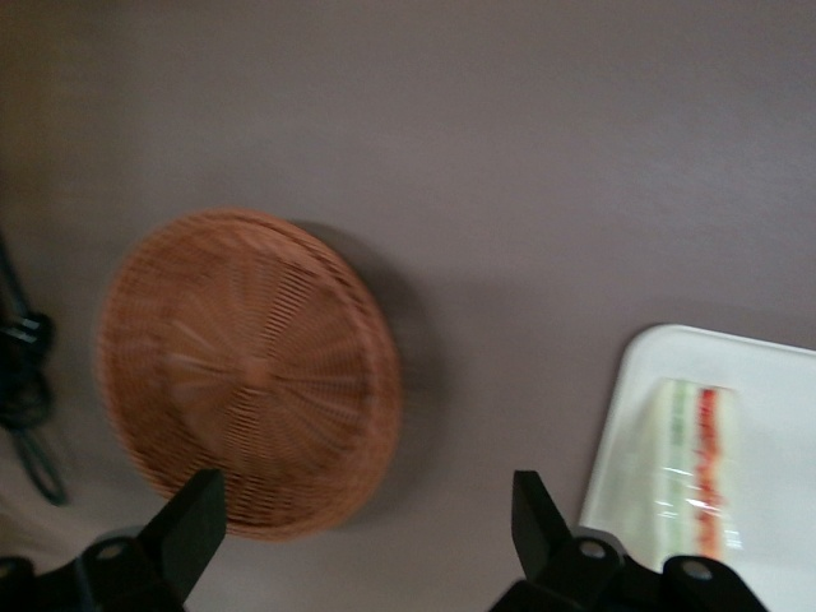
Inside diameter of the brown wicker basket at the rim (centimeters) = 27.3
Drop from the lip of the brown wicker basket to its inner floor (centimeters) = 4.2
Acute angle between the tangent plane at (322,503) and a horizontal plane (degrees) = 49
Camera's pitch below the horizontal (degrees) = 71
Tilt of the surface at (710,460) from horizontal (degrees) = 3
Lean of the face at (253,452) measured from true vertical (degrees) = 88
